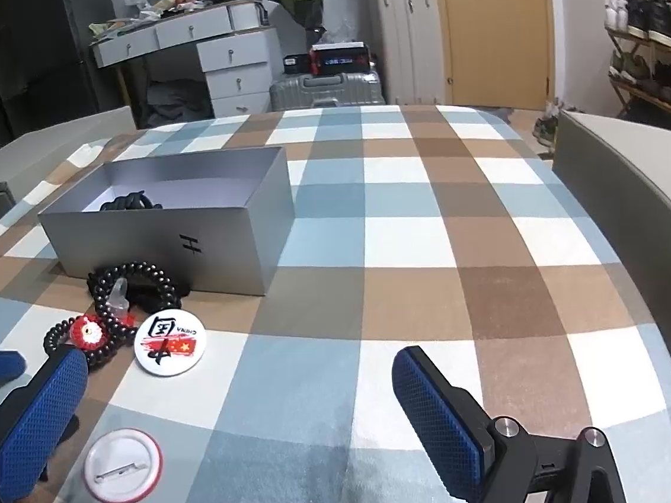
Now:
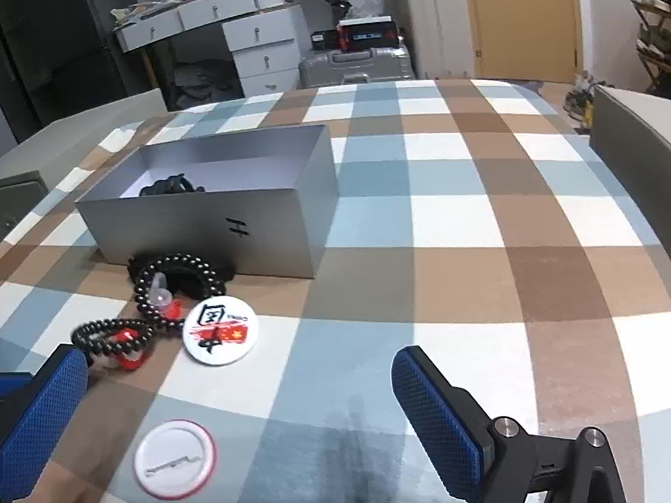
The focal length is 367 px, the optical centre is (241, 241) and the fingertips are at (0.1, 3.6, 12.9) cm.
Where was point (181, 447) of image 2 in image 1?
[129, 454]
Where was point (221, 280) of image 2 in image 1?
[178, 296]
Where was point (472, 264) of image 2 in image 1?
[424, 284]
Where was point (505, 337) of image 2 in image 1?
[456, 355]
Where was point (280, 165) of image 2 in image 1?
[235, 185]
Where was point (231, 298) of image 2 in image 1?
[182, 311]
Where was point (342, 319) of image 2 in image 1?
[291, 336]
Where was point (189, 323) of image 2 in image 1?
[140, 334]
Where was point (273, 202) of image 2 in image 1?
[225, 220]
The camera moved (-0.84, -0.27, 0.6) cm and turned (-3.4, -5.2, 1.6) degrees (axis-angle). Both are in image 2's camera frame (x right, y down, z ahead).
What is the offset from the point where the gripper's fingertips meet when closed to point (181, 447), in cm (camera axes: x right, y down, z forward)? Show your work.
In image 1: (129, 454)
Lens distortion: too large to triangulate
Depth: about 15.0 cm
Right of the camera: about -2.8 cm
Down from the camera: about 9.6 cm
From the fingertips = (right, down, depth) - fingertips = (-2.8, 9.6, 15.0) - (0.1, 3.6, 12.9) = (-2.9, 6.0, 2.1) cm
Between the fingers? no
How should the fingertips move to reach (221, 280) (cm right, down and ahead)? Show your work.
In image 1: (178, 296)
Lens distortion: small
Corrected for the turn = (178, 296) rotated by (3.4, 5.2, -1.6) degrees = (213, 275)
Disparity in x = 213 - 221 = -8 px, too small to triangulate
Depth: about 22.7 cm
Right of the camera = (x - centre x) * depth / focal length = (221 - 241) * 22.7 / 367 = -1.2 cm
Down from the camera = (y - centre y) * depth / focal length = (280 - 241) * 22.7 / 367 = 2.4 cm
From the fingertips = (right, down, depth) - fingertips = (-1.2, 2.4, 22.7) - (0.1, 3.6, 12.9) = (-1.3, -1.2, 9.8) cm
Between the fingers? no
